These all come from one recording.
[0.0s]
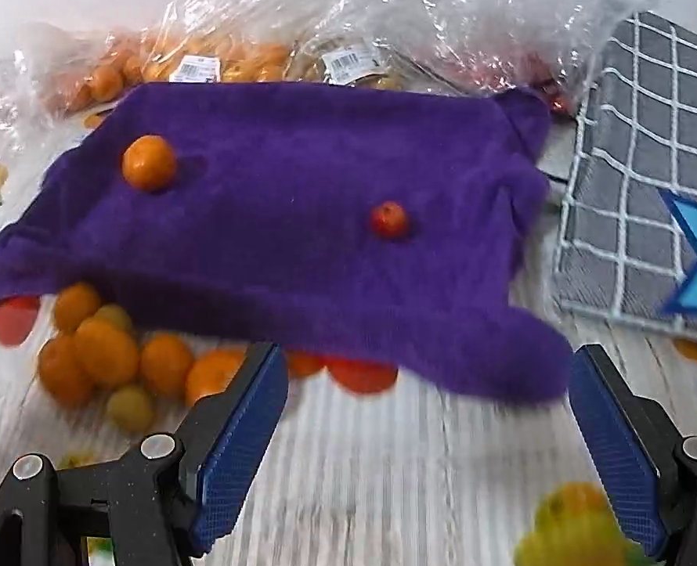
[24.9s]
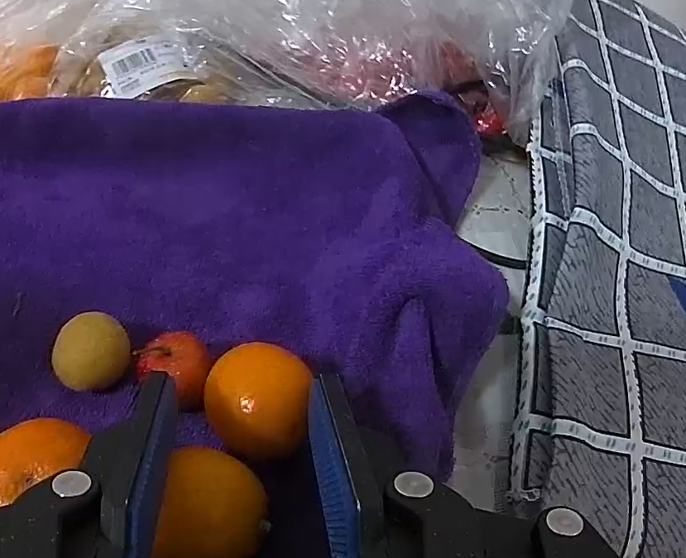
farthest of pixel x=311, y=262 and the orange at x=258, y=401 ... Pixel x=311, y=262
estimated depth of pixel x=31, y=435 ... 10 cm
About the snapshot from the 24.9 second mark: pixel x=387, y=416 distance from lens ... 13 cm
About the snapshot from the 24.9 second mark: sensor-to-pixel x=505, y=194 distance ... 24 cm
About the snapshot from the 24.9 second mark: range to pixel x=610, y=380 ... 15 cm
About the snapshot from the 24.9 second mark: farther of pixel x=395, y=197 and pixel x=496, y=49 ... Pixel x=496, y=49
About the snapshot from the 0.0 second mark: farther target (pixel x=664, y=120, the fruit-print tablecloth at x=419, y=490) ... Pixel x=664, y=120
